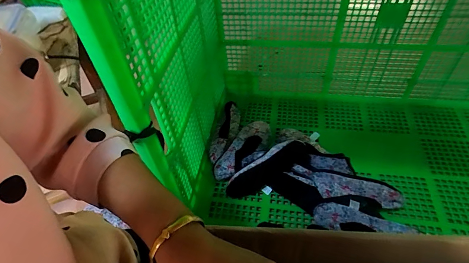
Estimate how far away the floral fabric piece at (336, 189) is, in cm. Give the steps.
Edges: (283, 173), (403, 196)
True size ~ 29.8 cm
Size in pixels = sqrt((403 - 283)**2 + (196 - 173)**2) = 122 px
Focal length ~ 290 px
Depth = focal length * true size / size in pixels = 290 * 29.8 / 122 = 70.8 cm
